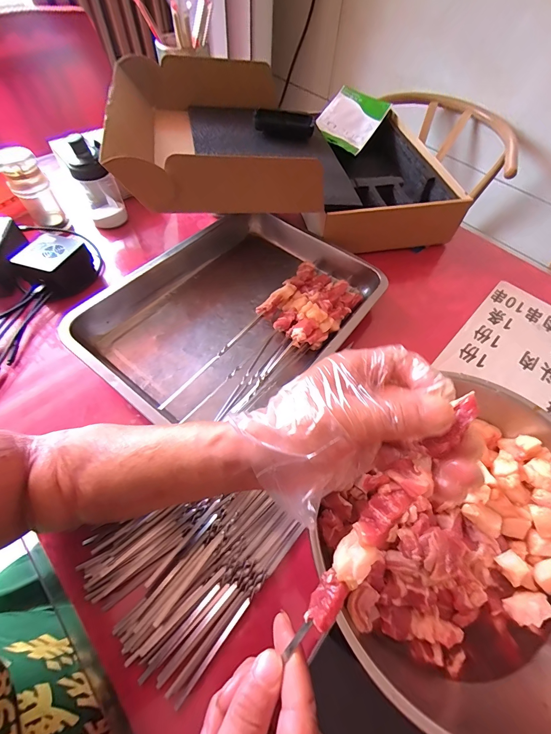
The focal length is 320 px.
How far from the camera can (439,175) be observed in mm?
577

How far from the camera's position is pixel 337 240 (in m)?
0.541

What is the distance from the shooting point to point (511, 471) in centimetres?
30.6

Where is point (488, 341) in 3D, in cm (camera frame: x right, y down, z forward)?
(32.6, -4.0, 48.4)

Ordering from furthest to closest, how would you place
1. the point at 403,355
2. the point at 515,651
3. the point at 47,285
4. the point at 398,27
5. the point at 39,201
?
the point at 398,27 > the point at 39,201 > the point at 47,285 > the point at 515,651 > the point at 403,355

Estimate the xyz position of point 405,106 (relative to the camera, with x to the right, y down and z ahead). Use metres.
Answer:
(0.437, -0.880, 1.068)

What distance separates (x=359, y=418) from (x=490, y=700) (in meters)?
0.240

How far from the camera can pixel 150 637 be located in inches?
11.11

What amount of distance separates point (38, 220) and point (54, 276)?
193mm

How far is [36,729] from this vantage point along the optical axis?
0.867 feet

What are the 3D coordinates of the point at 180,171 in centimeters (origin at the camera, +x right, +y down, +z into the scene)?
(-11.1, -23.1, 37.3)

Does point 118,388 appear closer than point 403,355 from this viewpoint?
No

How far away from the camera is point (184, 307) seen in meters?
0.484

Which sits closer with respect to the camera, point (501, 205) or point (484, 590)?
point (484, 590)

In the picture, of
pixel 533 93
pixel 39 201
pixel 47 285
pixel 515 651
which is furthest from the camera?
pixel 533 93

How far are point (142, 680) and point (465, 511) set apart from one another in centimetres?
32.0

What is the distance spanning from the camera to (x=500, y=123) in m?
1.010

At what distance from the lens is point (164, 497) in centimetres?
24.6

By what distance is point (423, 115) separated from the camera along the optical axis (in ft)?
3.615

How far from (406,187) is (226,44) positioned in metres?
0.876

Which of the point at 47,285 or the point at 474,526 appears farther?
the point at 47,285

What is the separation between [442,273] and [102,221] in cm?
59.5

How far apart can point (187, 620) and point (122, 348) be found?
1.044 feet
